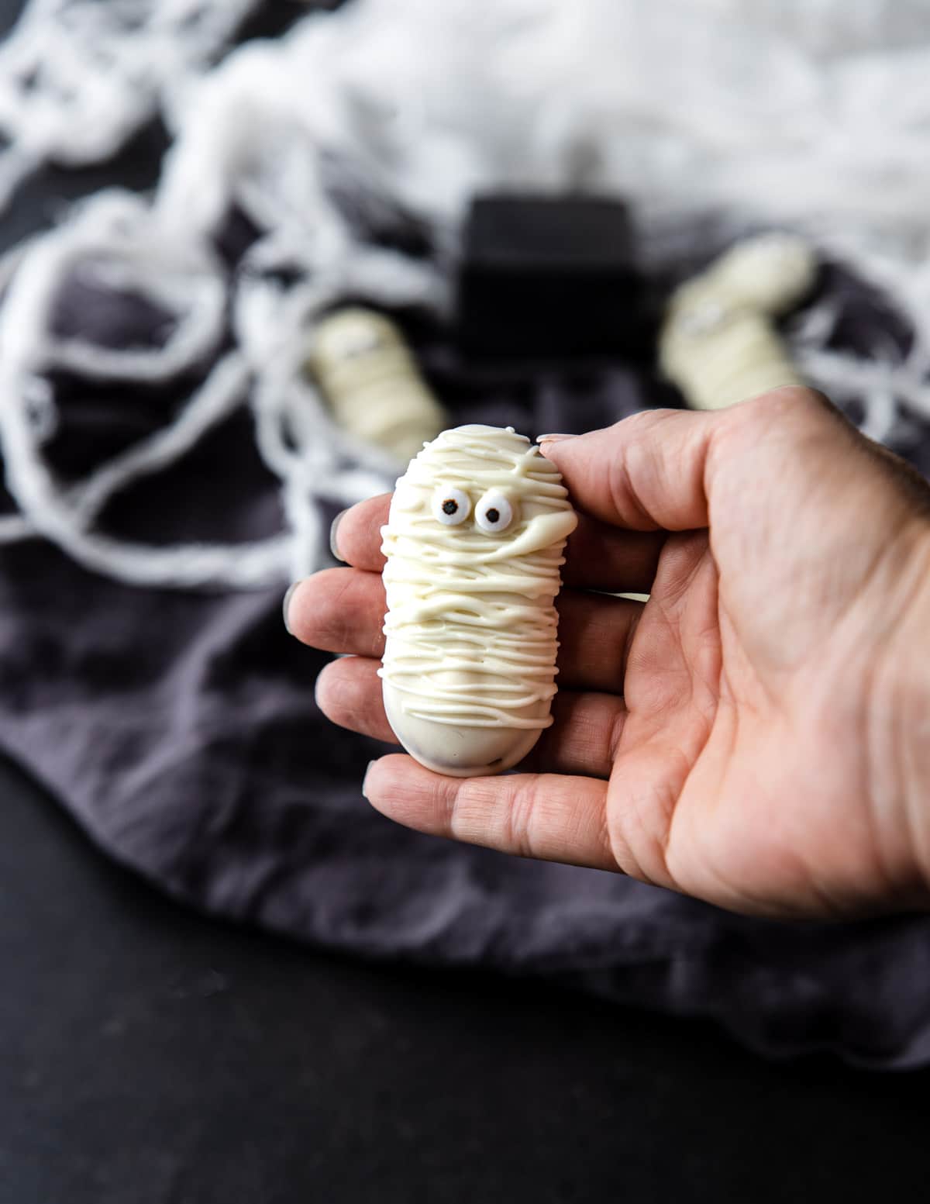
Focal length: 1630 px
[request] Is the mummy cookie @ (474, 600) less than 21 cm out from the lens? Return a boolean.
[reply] False
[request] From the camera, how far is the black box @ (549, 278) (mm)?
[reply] 487 mm
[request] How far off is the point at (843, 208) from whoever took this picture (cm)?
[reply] 53.8 cm
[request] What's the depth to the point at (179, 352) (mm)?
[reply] 495 mm
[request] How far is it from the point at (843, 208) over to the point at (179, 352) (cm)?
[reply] 22.2 cm
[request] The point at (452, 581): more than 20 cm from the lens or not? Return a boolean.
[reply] True
